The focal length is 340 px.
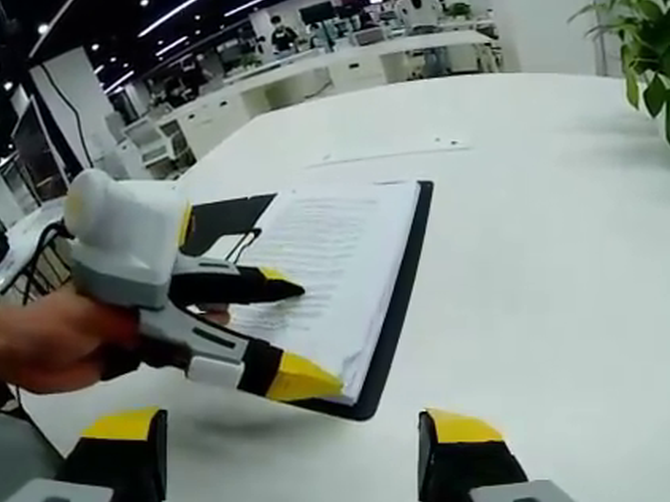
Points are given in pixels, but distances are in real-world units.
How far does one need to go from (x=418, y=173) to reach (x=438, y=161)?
0.153 ft

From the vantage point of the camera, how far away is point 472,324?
24.4 centimetres

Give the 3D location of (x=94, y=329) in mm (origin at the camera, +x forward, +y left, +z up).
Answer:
(158, 141, -46)

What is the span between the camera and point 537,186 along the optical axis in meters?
0.361

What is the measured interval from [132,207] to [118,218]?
0.010 m

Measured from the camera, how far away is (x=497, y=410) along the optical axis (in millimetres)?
184

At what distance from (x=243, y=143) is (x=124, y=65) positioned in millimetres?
5062

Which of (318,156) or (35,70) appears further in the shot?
(35,70)

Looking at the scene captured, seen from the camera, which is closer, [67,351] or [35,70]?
[67,351]

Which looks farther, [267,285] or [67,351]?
[267,285]

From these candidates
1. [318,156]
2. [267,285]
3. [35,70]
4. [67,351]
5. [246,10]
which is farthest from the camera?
[246,10]

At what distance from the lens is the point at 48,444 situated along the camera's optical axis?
229mm

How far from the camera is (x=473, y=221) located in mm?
344

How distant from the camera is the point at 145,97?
432.6cm

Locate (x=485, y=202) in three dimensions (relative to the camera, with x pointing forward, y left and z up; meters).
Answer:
(0.364, -0.177, 0.058)

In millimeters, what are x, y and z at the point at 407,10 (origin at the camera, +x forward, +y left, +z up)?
(3548, -1078, 3170)

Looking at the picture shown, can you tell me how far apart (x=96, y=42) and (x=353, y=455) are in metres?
5.943

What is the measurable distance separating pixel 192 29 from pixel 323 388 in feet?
20.079

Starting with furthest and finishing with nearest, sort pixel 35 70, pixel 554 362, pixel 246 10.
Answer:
pixel 246 10, pixel 35 70, pixel 554 362

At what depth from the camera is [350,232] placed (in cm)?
37.2

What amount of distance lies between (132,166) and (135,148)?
0.232m

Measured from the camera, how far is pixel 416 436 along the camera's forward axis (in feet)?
0.616

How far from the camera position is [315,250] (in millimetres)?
363
